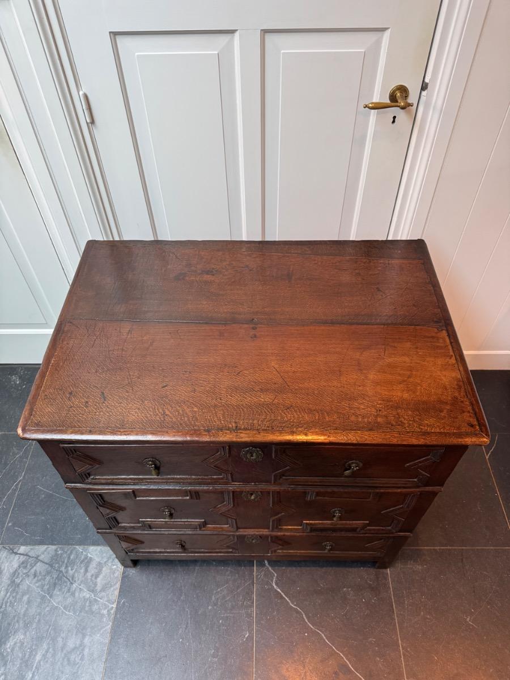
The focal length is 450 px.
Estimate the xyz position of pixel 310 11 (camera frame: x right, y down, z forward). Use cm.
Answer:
(13, -79, 109)

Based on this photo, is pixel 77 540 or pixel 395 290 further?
pixel 77 540

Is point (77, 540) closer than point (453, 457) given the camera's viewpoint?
No

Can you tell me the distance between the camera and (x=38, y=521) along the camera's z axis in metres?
1.59

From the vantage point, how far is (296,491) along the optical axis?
3.74ft

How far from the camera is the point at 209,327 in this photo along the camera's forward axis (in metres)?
1.14

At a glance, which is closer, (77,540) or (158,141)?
(158,141)

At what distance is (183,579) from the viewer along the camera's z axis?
4.81 ft

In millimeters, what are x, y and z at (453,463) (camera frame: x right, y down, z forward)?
(456, 285, 1044)

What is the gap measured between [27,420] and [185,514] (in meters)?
0.50

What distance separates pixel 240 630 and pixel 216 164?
1402 millimetres

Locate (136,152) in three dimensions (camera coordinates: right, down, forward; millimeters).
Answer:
(-347, -549, 1325)

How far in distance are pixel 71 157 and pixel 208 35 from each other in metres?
0.51

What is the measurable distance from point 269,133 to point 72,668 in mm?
1637

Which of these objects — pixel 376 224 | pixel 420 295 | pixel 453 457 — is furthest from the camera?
pixel 376 224

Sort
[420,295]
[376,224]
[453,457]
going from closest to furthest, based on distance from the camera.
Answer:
1. [453,457]
2. [420,295]
3. [376,224]

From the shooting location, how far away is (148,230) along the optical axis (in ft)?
4.92

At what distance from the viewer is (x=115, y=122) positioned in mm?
1264

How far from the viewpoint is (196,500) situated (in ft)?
3.89

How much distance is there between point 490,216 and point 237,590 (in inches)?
56.4

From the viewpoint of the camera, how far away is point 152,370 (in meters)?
1.05

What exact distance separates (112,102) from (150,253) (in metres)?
0.41

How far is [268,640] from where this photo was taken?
1352mm
